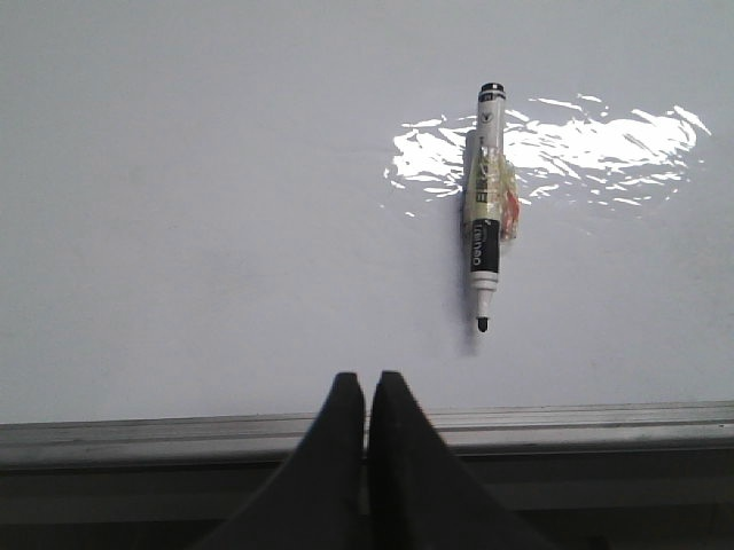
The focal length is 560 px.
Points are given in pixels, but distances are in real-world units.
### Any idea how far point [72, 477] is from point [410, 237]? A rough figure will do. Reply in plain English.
That's roughly 21 centimeters.

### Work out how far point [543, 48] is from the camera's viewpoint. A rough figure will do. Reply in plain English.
It's 36 centimeters away.

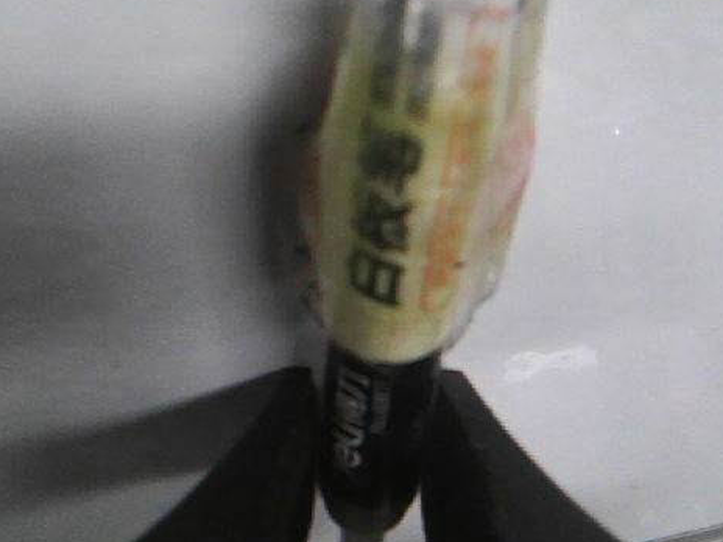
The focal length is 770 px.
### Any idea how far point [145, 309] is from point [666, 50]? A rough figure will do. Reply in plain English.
That's roughly 8 centimeters.

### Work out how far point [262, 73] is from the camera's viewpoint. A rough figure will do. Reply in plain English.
It's 9 centimeters away.

